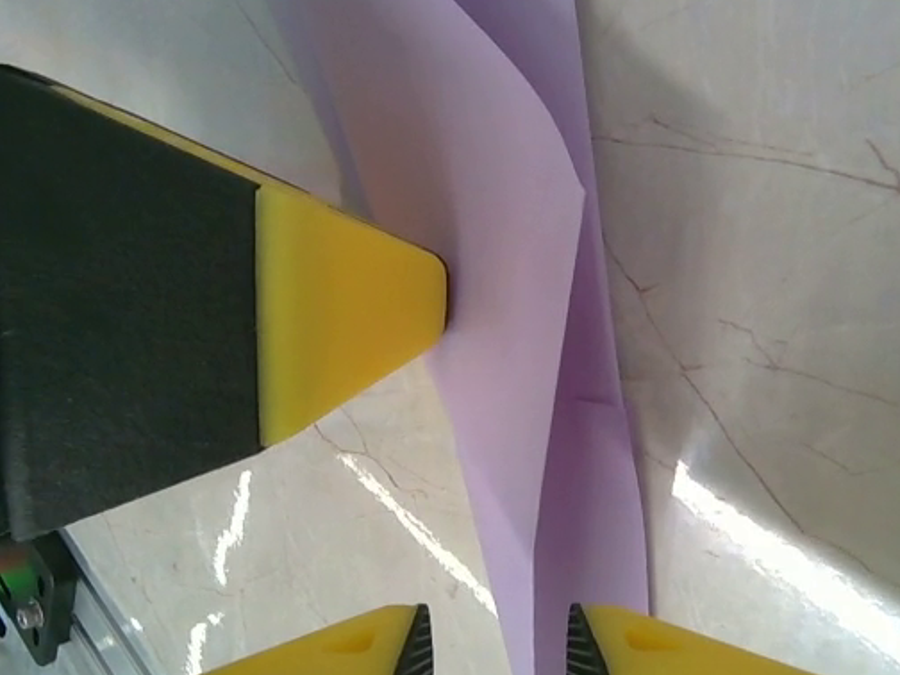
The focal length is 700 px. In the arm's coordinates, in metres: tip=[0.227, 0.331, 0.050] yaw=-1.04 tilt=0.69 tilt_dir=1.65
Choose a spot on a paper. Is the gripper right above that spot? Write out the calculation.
Paper: pixel (443, 47)
Spot straight below the gripper: (632, 540)
Offset right in the picture: about -0.040 m
Offset up in the picture: about 0.088 m
Picture right, in the arm's axes = (cos(yaw), sin(yaw)) = (cos(-1.04), sin(-1.04)) = (0.506, -0.862)
Picture up, in the arm's axes = (-sin(yaw), cos(yaw)) = (0.862, 0.506)
Move = offset right * picture right + offset up * picture up = -0.040 * (0.506, -0.862) + 0.088 * (0.862, 0.506) = (0.056, 0.079) m
New position = tip + move = (0.227, 0.331) + (0.056, 0.079) = (0.283, 0.410) m
Distance to move = sqrt(0.056^2 + 0.079^2) = 0.097 m
Lined up (within 0.02 m)? 0.097 >= 0.02, so no
